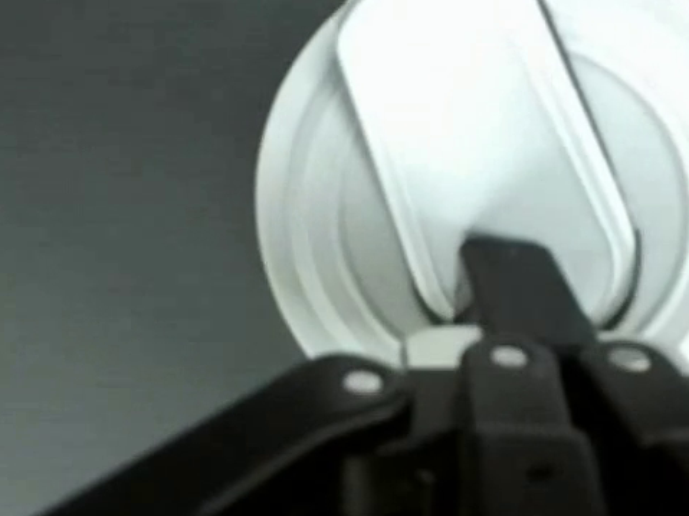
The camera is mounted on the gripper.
In the real scene, pixel (x=535, y=122) and pixel (x=514, y=127) are separated by 0.4 centimeters, point to point.
In the real scene, pixel (x=417, y=377) and pixel (x=150, y=398) are separated by 34.8 centimeters, point to point.
In the real scene, pixel (x=508, y=117) and pixel (x=502, y=452) are separated by 9.0 centimeters, point to point.
Of pixel (x=502, y=452) and pixel (x=514, y=127), the one sitting further away is pixel (x=514, y=127).
Measured from the camera, pixel (x=492, y=357) is 13.0 centimeters away.
The distance between the camera and pixel (x=508, y=117) comes out to 18.1 centimeters.
Seen from the camera, pixel (x=150, y=398) lies at a depth of 46.5 centimeters.
From the lens, pixel (x=535, y=122) is about 18.1 centimeters away.
